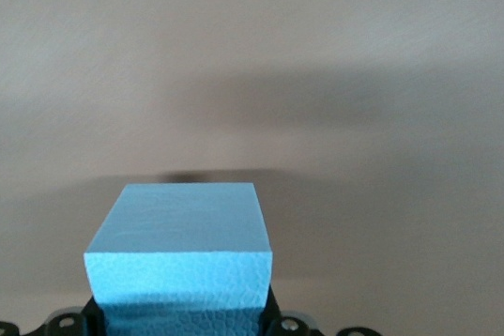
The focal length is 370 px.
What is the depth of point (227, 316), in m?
0.13
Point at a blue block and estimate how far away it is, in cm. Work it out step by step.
Position in the image: (179, 254)
Edge pixels: (91, 287), (269, 284)
Apparent size = √((269 - 91)² + (287 - 284)²) = 178 px
True size ≈ 6.1 cm
Depth = focal length · true size / apparent size = 370 · 6.1 / 178 = 12.7 cm
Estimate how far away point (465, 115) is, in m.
0.21
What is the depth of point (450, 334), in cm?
24.1
